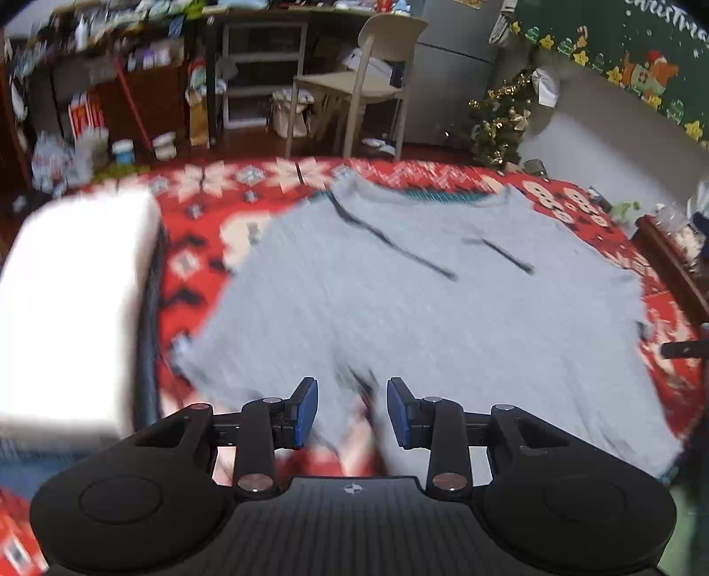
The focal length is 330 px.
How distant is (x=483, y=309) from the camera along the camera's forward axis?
294mm

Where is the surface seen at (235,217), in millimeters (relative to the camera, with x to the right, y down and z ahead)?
(-128, -99, 331)

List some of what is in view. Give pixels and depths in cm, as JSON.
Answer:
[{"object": "red patterned blanket", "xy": [199, 247], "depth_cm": 29.4}]

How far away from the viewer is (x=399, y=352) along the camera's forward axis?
0.250m

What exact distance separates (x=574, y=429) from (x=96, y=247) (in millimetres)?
406

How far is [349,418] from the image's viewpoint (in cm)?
21.0

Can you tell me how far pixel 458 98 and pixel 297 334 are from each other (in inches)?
71.52

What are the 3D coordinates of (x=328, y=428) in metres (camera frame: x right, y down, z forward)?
(-0.017, 0.077, 0.203)

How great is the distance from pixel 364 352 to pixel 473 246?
19.1 cm

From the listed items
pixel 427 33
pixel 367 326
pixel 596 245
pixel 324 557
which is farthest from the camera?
pixel 427 33

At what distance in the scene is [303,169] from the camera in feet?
1.363

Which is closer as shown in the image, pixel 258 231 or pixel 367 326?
pixel 367 326

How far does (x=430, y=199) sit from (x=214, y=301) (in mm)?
295

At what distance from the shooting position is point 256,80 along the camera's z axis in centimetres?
144.7

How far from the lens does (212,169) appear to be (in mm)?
392

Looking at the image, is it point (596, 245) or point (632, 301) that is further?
point (596, 245)

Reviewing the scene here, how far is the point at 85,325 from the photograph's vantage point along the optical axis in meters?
0.145

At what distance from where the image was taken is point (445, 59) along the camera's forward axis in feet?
4.203
